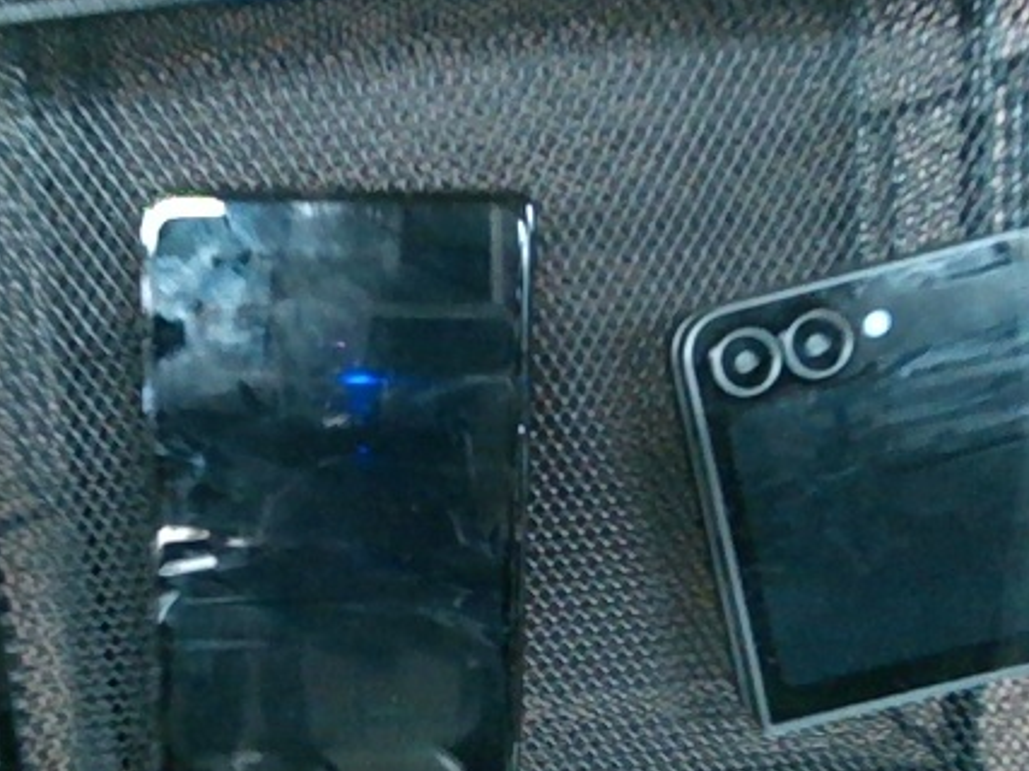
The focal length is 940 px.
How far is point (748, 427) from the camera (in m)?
0.17
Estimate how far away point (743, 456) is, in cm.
17.3
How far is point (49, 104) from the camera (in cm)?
18.3
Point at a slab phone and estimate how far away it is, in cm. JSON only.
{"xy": [336, 596], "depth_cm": 17.4}
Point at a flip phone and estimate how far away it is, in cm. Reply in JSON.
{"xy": [907, 507], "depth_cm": 17.3}
